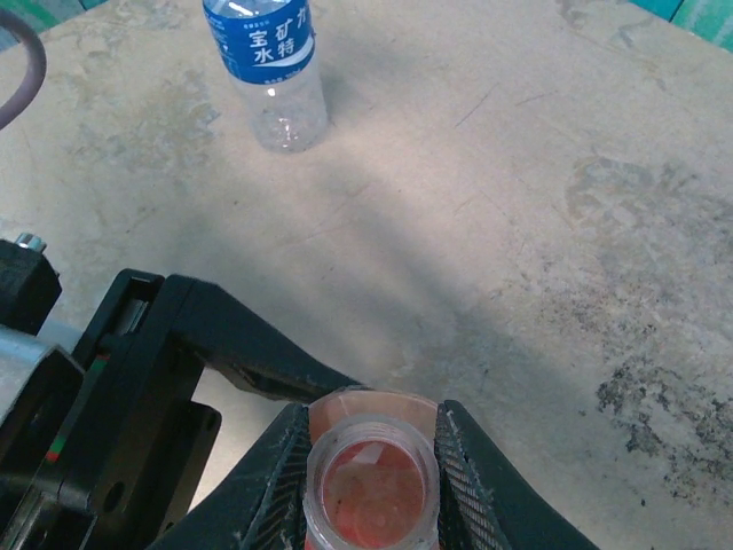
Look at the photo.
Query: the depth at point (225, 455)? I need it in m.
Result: 0.260
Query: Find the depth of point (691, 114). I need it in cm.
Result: 35.7
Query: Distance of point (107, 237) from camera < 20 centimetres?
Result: no
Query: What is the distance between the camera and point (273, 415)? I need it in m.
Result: 0.269
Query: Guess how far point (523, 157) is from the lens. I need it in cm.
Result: 34.6
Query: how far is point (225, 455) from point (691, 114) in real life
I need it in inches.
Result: 16.8
